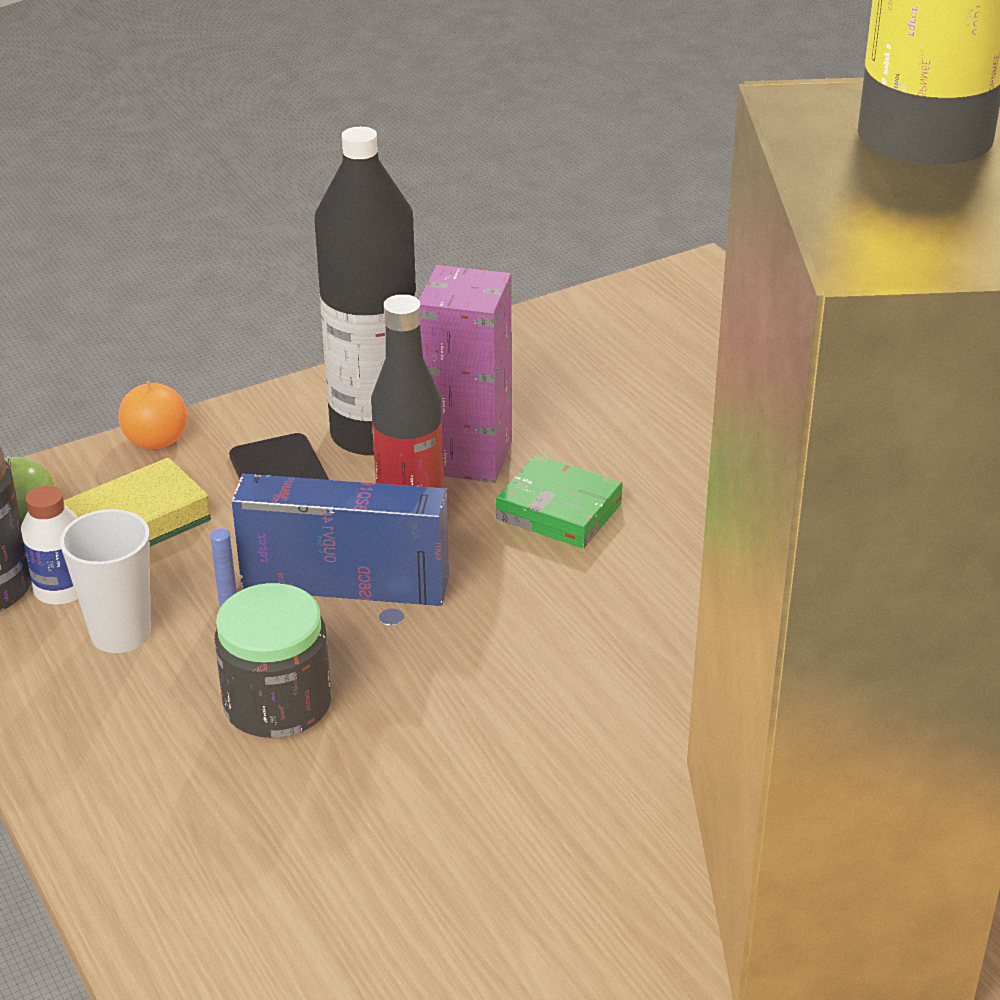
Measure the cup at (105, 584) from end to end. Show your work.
Actual span ≈ 11.7 cm
Edges: (103, 510), (108, 651)
Span in pixels = sqrt((108 - 103)^2 + (651 - 510)^2) = 141 px
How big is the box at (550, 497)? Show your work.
Actual span ≈ 9.6 cm
Edges: (509, 484), (609, 517)
Span in pixels = sqrt((609 - 509)^2 + (517 - 484)^2) = 105 px
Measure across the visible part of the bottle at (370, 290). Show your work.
Actual span ≈ 8.5 cm
Edges: (320, 294), (415, 287)
Span in pixels = sqrt((415 - 320)^2 + (294 - 287)^2) = 95 px
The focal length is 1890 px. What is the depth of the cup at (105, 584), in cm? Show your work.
Depth = focal length * actual span / span in pixels = 1890 * 11.7 / 141 = 156.8 cm
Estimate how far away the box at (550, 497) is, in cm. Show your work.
Depth = focal length * actual span / span in pixels = 1890 * 9.6 / 105 = 172.8 cm
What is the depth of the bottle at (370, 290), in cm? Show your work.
Depth = focal length * actual span / span in pixels = 1890 * 8.5 / 95 = 169.1 cm
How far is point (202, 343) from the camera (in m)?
3.52
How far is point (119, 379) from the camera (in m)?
3.43
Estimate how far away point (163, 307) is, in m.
3.63
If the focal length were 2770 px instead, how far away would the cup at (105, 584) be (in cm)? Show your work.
Depth = focal length * actual span / span in pixels = 2770 * 11.7 / 141 = 229.9 cm
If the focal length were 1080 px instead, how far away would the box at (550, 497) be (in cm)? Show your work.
Depth = focal length * actual span / span in pixels = 1080 * 9.6 / 105 = 98.7 cm
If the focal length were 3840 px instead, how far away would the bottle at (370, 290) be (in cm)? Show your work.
Depth = focal length * actual span / span in pixels = 3840 * 8.5 / 95 = 343.6 cm
